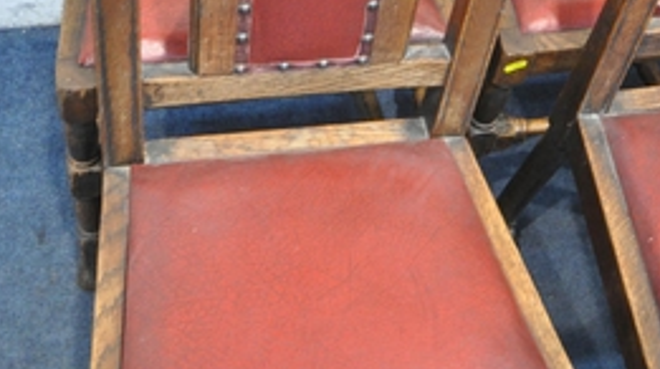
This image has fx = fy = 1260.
Give an estimate of the distance between the seat cushion at (317, 342) and point (238, 18).
approximately 0.3 meters
Please report the distance between the lens and the seat cushion at (317, 342).
approximately 1.2 meters
Tell me which of point (120, 274) and point (544, 29) sits nearer to the lens.
point (120, 274)
